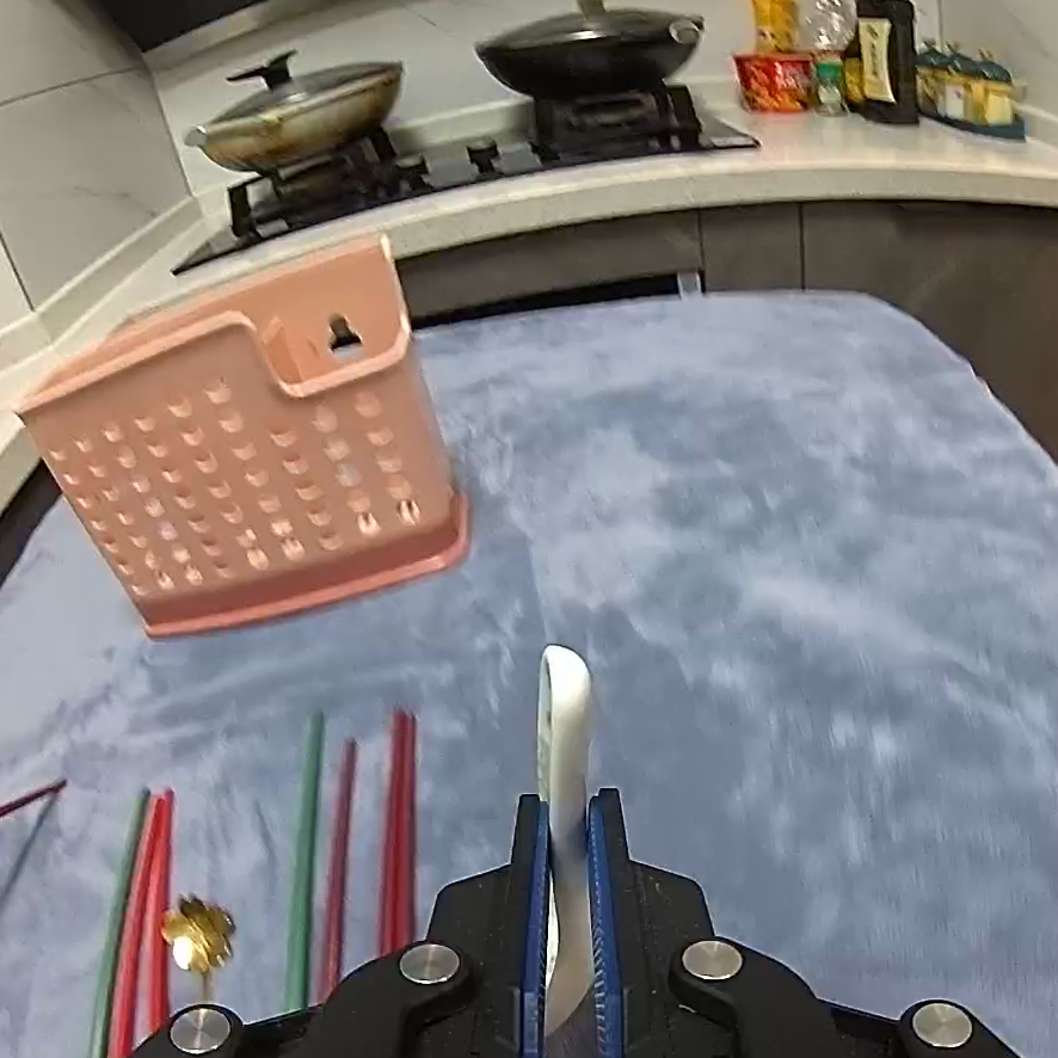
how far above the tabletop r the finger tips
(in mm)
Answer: 97 mm
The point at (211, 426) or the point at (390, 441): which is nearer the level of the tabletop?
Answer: The point at (390, 441)
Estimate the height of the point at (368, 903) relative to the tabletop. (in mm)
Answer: 0 mm
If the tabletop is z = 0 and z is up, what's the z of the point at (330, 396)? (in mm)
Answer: 95 mm
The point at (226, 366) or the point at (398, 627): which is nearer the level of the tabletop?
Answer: The point at (398, 627)
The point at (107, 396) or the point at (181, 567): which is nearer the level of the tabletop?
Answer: The point at (181, 567)
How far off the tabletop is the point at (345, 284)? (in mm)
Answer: 123 mm
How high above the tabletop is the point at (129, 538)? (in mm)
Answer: 60 mm
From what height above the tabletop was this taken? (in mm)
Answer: 215 mm
